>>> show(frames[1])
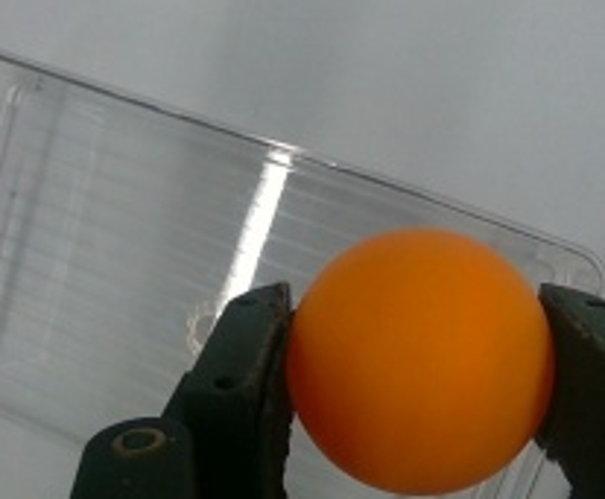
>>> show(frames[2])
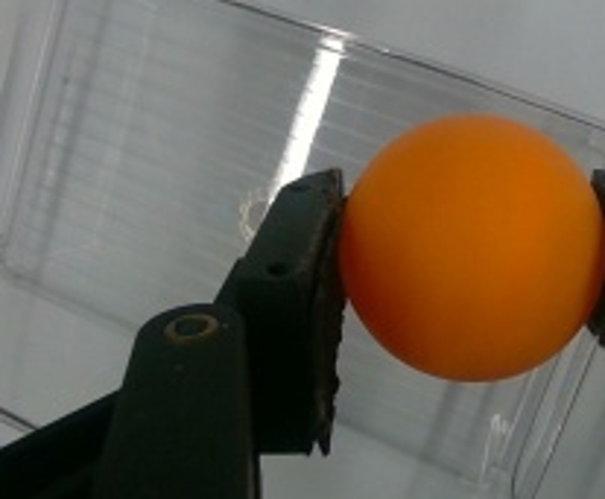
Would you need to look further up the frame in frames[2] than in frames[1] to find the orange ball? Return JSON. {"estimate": "yes"}
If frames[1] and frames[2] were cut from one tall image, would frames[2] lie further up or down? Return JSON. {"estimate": "down"}
